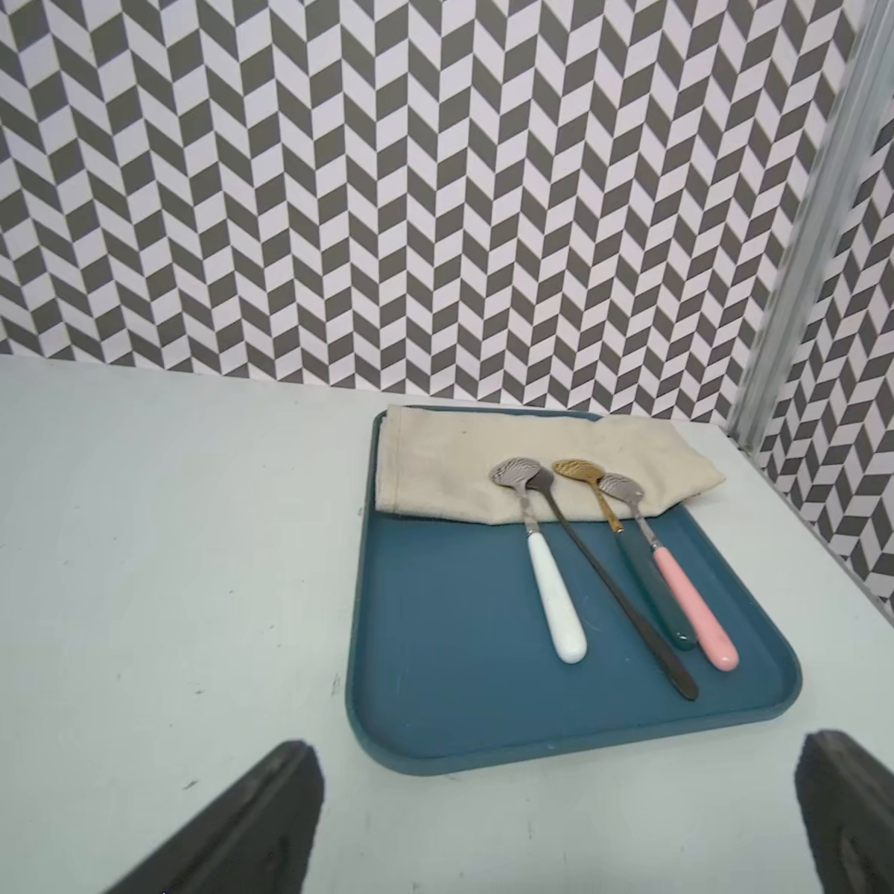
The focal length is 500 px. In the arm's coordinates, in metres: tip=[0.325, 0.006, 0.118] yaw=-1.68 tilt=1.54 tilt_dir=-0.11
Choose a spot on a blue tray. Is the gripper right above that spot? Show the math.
Blue tray: at (473, 658)
Where the gripper would land: below the picture
Gap right in the picture ≈ -0.009 m
Gap up in the picture ≈ 0.113 m
Picture right, in the arm's axes = (cos(yaw), sin(yaw)) = (cos(-1.68), sin(-1.68)) = (-0.109, -0.994)
Picture up, in the arm's axes = (-sin(yaw), cos(yaw)) = (0.994, -0.109)
Move = gap right × picture right + gap up × picture up = -0.009 × (-0.109, -0.994) + 0.113 × (0.994, -0.109) = (0.113, -0.003) m
Target = tip + move = (0.325, 0.006) + (0.113, -0.003) = (0.438, 0.003) m
Distance to move = √(0.113² + (-0.003)²) = 0.113 m
Lined up (within 0.02 m)? 0.113 ≥ 0.02, so no
